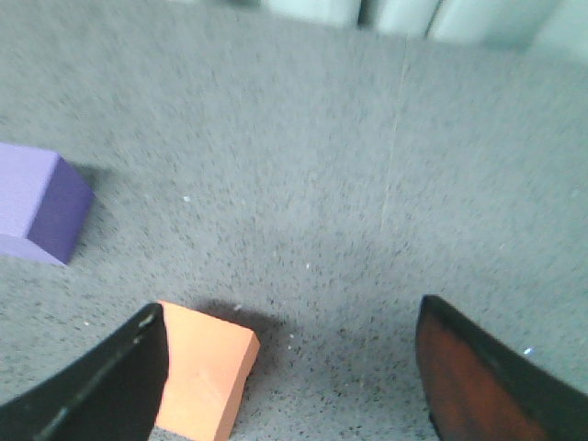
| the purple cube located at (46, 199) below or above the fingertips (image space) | above |
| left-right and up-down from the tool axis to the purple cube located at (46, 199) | 6.2 inches to the left, 0.9 inches down |
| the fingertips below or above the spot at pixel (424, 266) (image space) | below |
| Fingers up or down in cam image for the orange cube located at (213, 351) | down |
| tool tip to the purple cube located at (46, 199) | 9.3 inches |
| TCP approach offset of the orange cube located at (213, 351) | 4.3 inches |
